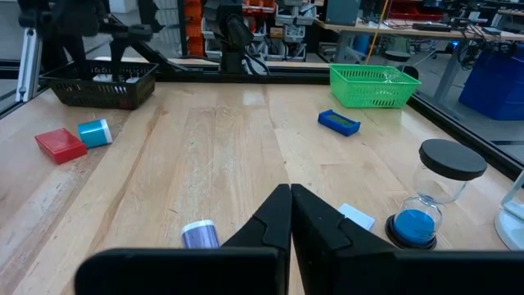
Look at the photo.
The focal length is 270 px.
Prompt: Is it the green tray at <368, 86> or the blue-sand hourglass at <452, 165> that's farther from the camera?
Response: The green tray.

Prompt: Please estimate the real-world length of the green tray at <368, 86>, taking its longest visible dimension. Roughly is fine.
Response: 0.16 m.

